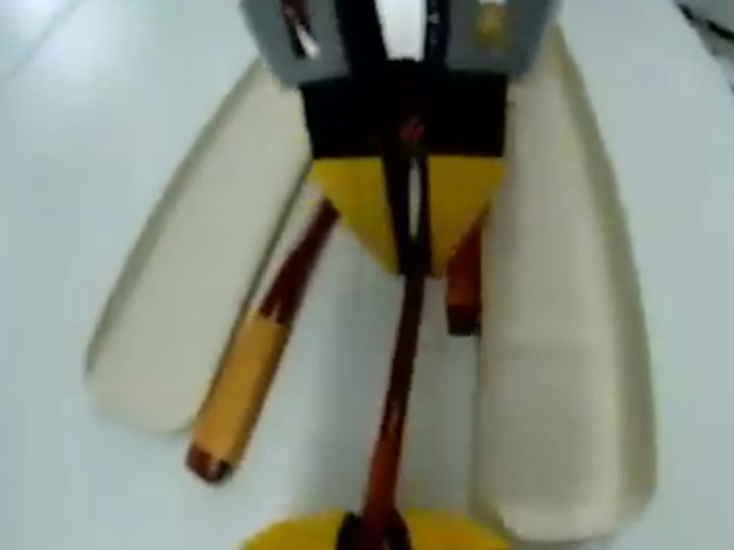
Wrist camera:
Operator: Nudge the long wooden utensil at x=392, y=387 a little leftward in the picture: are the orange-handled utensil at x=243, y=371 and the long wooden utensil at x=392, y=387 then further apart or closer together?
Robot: closer together
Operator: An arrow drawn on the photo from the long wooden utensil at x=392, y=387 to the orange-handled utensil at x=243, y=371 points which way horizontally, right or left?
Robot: left
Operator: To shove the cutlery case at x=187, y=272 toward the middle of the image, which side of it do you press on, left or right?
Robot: left
